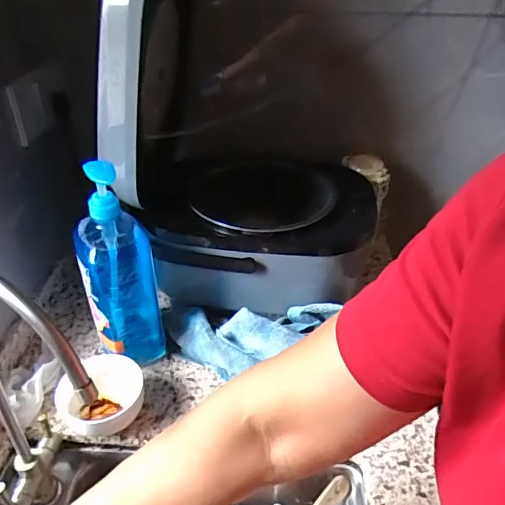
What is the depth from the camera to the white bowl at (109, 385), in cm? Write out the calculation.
Edge pixels: (54, 394), (144, 394)
Physical size across the line of sight ≈ 11.6 cm
Size in the image = 144 − 54 = 90 px
Focal length ≈ 460 px
Depth = focal length × physical size / size in the image = 460 × 11.6 / 90 = 59.3 cm
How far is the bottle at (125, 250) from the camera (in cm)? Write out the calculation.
Edge pixels: (89, 161), (144, 365)
Physical size across the line of sight ≈ 27.3 cm
Size in the image = √((144 − 89)² + (365 − 161)²) = 211 px
Depth = focal length × physical size / size in the image = 460 × 27.3 / 211 = 59.5 cm
